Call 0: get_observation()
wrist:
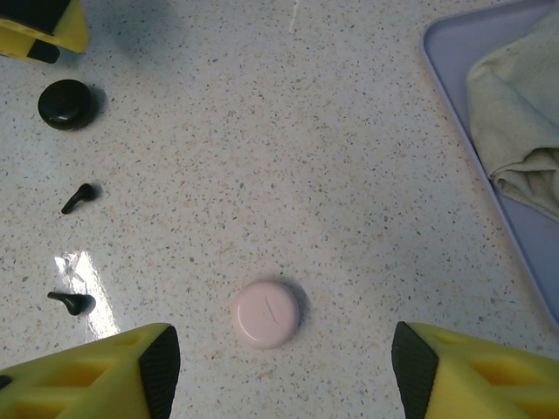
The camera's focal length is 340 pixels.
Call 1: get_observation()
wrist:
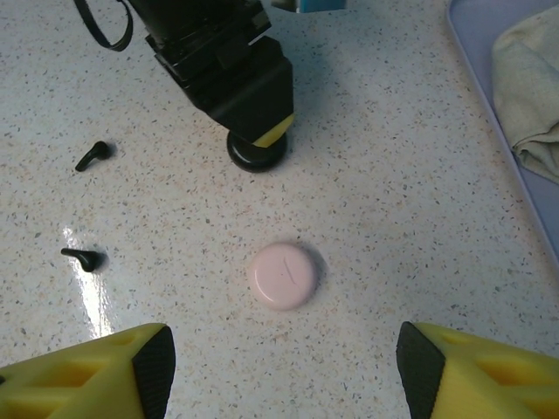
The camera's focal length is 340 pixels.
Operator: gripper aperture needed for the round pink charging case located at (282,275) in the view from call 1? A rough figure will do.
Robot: Approx. 0.05 m.
